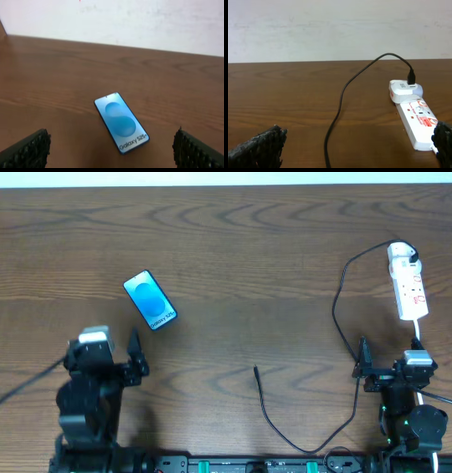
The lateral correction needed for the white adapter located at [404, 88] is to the right.
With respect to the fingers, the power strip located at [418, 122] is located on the right.
